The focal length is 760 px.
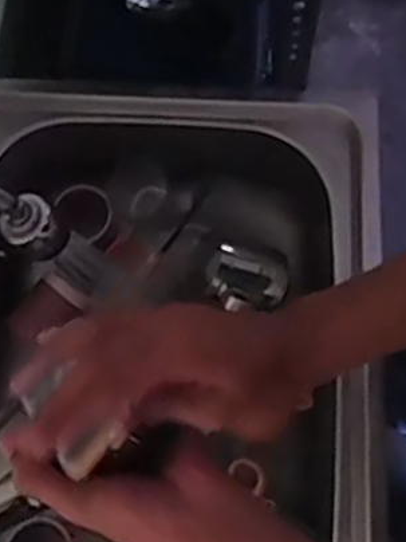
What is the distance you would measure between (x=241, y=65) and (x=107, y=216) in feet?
0.925

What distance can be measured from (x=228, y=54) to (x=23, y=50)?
27.3cm

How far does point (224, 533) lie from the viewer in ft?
1.556

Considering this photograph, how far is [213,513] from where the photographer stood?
0.479 m

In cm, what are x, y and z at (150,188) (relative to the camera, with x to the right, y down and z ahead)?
(-6.4, -10.3, 93.7)

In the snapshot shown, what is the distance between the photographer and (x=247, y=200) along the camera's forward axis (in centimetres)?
93.1

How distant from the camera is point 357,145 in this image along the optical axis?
81.8cm

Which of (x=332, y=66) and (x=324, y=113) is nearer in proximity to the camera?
(x=324, y=113)

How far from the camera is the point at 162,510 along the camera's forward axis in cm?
48.0

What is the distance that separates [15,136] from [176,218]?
0.688 ft

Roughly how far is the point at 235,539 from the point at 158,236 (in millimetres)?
499

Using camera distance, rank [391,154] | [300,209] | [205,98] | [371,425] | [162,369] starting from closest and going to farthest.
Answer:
1. [162,369]
2. [371,425]
3. [205,98]
4. [300,209]
5. [391,154]

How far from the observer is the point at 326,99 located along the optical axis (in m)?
0.816

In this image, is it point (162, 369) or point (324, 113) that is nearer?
point (162, 369)

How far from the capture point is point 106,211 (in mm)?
926

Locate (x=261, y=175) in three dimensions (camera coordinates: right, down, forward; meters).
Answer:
(0.070, -0.114, 0.892)

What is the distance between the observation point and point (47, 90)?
83.5cm

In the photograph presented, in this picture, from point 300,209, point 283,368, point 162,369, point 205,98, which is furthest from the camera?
point 300,209

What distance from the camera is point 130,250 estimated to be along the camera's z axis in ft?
3.094

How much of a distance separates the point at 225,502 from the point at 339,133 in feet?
1.500

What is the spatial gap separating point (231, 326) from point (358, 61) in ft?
4.220

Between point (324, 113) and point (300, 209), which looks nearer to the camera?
point (324, 113)

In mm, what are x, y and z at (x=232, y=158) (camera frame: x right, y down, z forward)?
(35, -132, 883)
